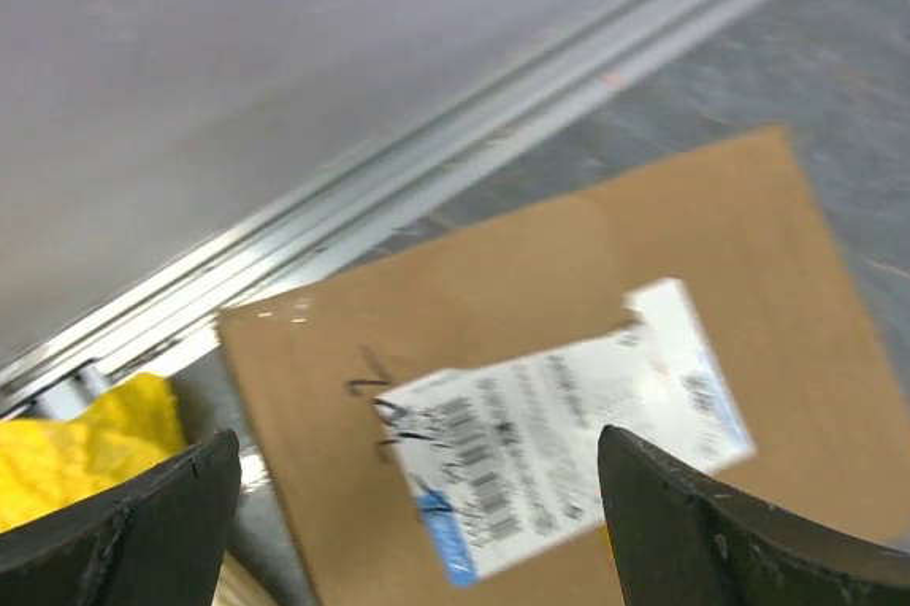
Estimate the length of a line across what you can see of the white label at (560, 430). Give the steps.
True span ~ 12.9 cm
Endpoints: (413, 494), (716, 364)
Apparent span = sqrt((716 - 413)**2 + (494 - 364)**2) = 330 px
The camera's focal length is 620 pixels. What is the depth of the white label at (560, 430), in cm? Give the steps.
Depth = focal length * true span / apparent span = 620 * 12.9 / 330 = 24.2 cm
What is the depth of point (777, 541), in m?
0.08
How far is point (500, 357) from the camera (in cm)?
23.3
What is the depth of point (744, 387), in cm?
24.4
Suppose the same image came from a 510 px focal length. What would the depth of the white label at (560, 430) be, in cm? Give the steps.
Depth = focal length * true span / apparent span = 510 * 12.9 / 330 = 19.9 cm
